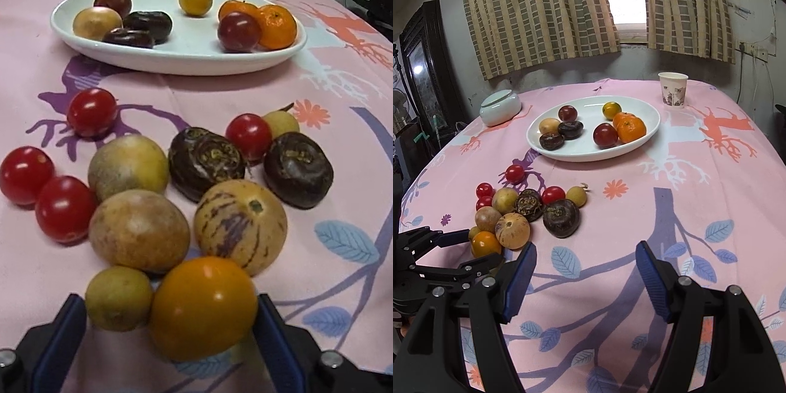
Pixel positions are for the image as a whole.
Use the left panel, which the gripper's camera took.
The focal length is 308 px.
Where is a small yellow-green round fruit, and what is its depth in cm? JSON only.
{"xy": [119, 298], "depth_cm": 10.9}
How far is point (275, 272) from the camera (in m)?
0.141
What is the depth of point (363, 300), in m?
0.132
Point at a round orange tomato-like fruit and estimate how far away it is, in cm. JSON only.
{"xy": [204, 308], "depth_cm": 9.8}
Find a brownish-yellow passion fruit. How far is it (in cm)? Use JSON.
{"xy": [139, 232], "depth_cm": 11.4}
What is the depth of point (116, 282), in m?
0.111
